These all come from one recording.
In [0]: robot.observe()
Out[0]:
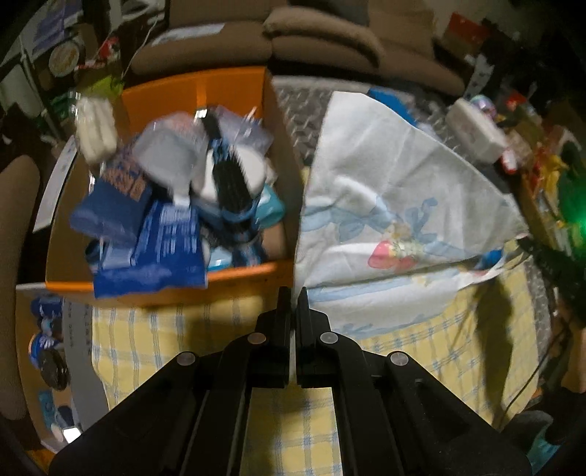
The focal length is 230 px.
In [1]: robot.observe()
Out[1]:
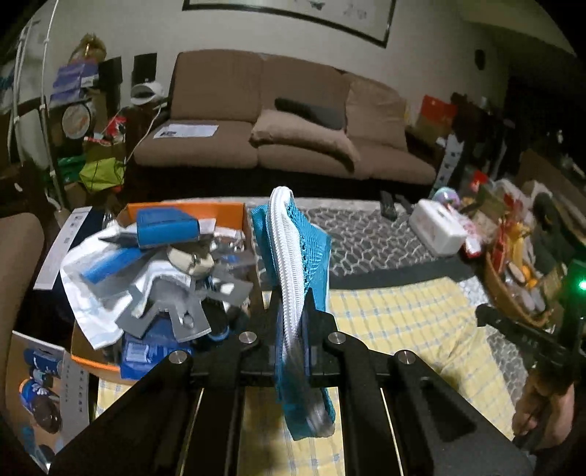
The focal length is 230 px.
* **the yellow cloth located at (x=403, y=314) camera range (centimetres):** 38
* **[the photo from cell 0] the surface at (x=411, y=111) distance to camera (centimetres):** 46
